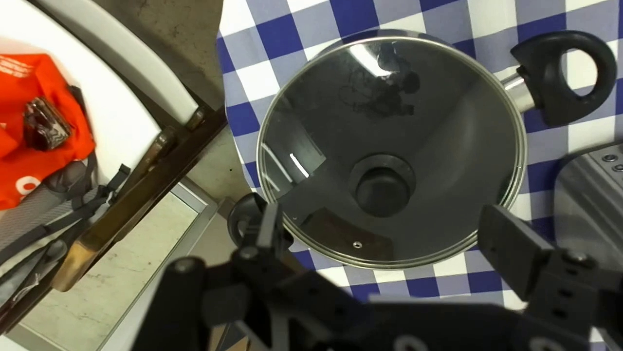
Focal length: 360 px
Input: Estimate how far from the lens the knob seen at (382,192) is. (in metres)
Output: 0.309 metres.
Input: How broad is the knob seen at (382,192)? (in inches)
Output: 1.7 inches.
